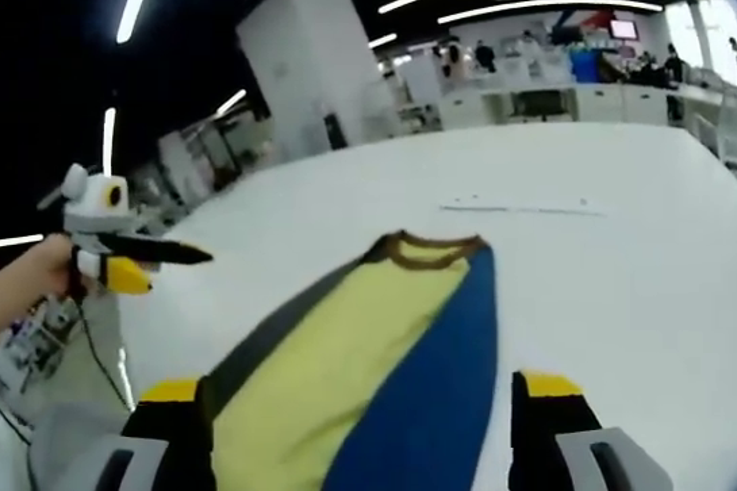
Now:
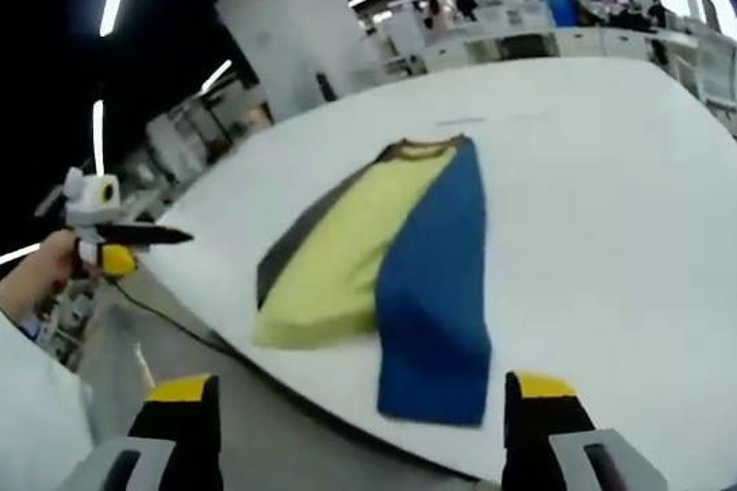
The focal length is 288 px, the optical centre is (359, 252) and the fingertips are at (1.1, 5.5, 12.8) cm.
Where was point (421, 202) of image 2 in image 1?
[415, 346]
